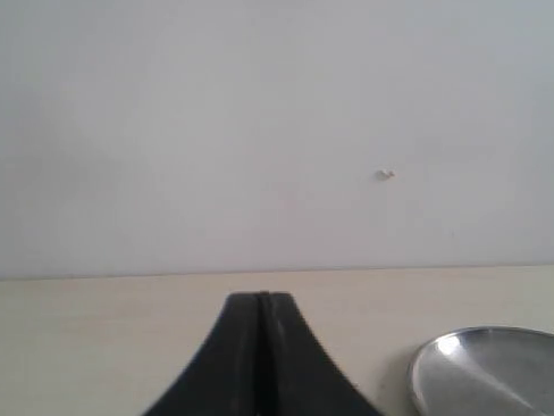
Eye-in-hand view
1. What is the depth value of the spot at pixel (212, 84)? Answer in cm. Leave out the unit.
62.5
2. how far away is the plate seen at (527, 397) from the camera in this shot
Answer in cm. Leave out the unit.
47.2
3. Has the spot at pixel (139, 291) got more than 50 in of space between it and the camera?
no
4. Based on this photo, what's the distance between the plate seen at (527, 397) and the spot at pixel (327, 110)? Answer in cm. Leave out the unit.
34.5
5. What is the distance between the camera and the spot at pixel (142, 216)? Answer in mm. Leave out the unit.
689
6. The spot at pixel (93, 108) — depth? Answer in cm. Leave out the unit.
63.3
